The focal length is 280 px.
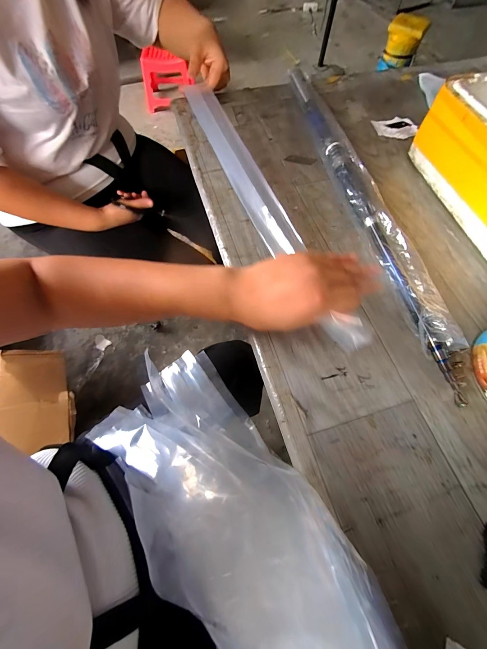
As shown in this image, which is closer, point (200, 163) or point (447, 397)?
point (447, 397)

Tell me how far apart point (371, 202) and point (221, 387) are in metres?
0.353

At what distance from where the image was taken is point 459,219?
37.7 cm

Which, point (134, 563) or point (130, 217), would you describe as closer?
point (134, 563)

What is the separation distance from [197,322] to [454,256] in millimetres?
907

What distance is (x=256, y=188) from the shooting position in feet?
1.166

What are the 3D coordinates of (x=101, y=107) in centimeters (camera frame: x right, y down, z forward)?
(-27.8, -42.7, 54.2)

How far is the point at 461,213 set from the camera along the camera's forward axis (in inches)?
14.68

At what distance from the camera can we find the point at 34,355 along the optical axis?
806 millimetres

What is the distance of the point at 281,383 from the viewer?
0.282 meters

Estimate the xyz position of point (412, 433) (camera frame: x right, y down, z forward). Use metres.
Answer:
(0.162, 0.104, 0.265)

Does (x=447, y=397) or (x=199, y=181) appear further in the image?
(x=199, y=181)

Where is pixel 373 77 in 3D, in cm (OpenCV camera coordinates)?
(25.4, -48.3, 54.0)

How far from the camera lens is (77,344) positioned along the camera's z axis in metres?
1.085

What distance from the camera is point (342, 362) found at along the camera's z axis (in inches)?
11.57

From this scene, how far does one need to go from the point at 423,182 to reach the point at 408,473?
0.408m

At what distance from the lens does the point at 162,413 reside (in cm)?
43.2

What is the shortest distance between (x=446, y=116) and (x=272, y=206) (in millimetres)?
272

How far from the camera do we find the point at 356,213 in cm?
35.0

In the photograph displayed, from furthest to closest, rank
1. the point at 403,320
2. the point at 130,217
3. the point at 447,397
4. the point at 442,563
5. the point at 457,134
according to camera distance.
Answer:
the point at 130,217 > the point at 457,134 > the point at 403,320 > the point at 447,397 > the point at 442,563

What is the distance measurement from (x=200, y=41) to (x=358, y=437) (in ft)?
2.220

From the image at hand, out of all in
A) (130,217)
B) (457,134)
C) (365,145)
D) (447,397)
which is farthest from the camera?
(130,217)

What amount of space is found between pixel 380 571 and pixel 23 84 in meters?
0.745
